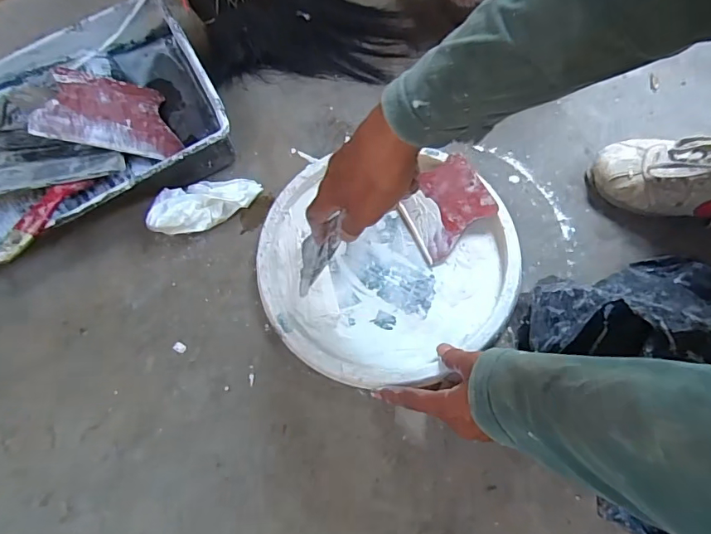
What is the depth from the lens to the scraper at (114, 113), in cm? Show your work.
Edges: (28, 116), (183, 147)
Actual size across the line of sight ≈ 20.0 cm
Size in pixels = √((183 - 28)² + (147 - 116)²) = 158 px
Focal length ≈ 480 px
Depth = focal length × actual size / size in pixels = 480 × 20.0 / 158 = 60.8 cm
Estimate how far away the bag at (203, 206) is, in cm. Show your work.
Edges: (146, 215), (261, 192)
Actual size across the line of sight ≈ 14.6 cm
Size in pixels = √((261 - 146)² + (215 - 192)²) = 117 px
Depth = focal length × actual size / size in pixels = 480 × 14.6 / 117 = 59.9 cm
